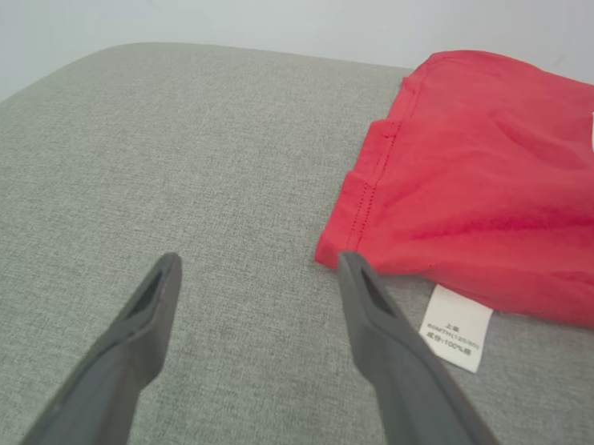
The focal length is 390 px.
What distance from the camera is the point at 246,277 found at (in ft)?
0.609

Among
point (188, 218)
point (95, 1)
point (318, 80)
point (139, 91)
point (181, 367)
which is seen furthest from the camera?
point (95, 1)

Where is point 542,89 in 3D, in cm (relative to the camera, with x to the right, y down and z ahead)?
(19.6, -10.7, 33.8)

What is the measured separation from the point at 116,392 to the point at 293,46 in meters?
0.592

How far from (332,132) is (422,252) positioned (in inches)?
5.02

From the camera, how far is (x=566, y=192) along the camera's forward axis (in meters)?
0.211

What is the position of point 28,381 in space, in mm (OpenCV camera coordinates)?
(-112, 66, 145)

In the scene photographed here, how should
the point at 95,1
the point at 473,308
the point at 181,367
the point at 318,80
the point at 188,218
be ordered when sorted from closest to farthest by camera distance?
1. the point at 181,367
2. the point at 473,308
3. the point at 188,218
4. the point at 318,80
5. the point at 95,1

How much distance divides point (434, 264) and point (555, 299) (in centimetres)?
5.2

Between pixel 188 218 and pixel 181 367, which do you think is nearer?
pixel 181 367

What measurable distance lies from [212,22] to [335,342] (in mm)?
551

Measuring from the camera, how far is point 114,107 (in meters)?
0.295

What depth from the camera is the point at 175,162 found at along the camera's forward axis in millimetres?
244

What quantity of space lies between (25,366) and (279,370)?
0.109 meters

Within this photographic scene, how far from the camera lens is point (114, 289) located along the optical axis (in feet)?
0.578

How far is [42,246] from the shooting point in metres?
0.190

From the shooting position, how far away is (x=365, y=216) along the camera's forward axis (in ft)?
0.678

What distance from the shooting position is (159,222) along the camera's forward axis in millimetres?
206

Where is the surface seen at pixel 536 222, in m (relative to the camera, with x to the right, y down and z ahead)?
(0.121, 0.000, 0.208)

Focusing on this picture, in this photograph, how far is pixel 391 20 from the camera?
0.555m

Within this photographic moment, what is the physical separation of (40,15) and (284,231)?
2.112 feet

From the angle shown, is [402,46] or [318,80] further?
[402,46]

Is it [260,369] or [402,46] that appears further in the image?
[402,46]
